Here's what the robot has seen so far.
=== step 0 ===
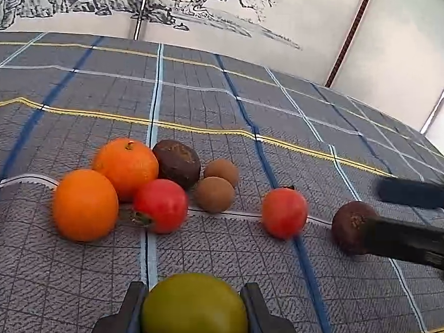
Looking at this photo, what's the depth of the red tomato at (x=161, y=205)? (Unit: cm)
16.7 centimetres
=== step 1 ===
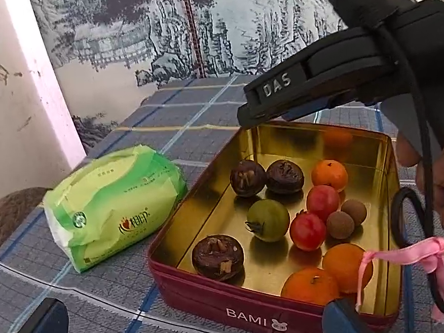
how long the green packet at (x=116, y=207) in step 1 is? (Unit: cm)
13.9 centimetres
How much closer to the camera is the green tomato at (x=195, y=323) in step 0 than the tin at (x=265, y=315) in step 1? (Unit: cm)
9.4 centimetres
